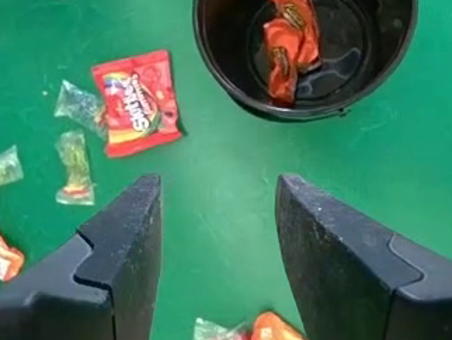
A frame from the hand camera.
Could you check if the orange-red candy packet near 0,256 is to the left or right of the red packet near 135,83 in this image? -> left
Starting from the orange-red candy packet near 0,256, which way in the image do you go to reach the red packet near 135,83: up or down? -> up
